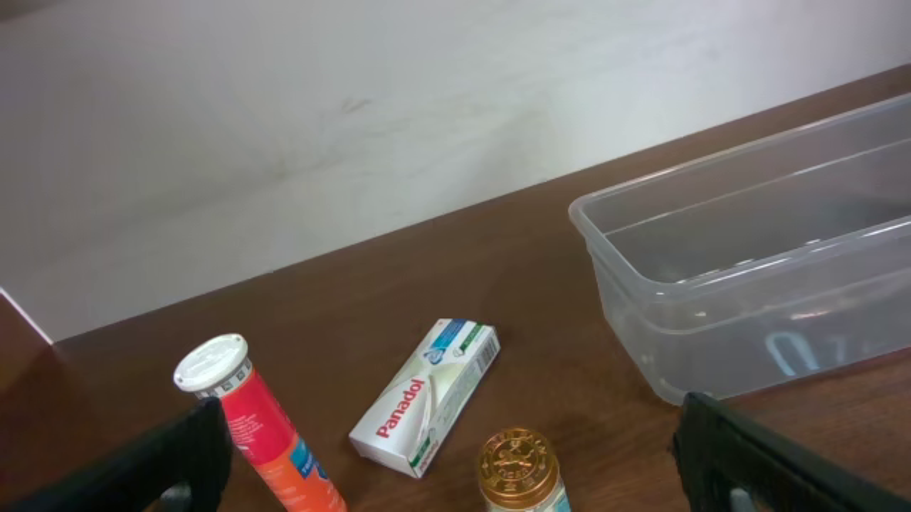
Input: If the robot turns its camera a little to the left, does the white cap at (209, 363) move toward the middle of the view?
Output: yes
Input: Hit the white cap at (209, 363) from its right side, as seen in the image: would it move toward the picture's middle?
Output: no
